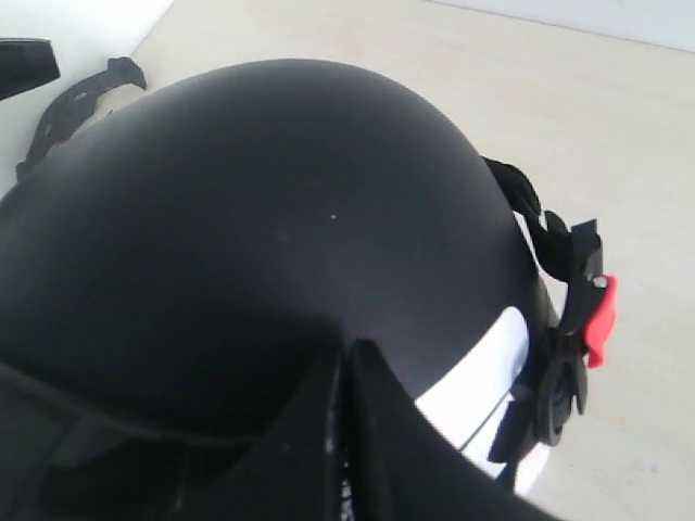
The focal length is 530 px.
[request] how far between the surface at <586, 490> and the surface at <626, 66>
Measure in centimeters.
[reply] 39.1 centimeters
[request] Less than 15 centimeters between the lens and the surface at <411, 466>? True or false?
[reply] true
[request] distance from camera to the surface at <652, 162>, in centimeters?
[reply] 48.1 centimeters
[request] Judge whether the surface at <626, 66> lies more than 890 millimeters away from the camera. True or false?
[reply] false
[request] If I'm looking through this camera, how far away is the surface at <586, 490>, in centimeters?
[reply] 39.8 centimeters
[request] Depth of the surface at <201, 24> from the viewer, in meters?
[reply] 0.867 meters
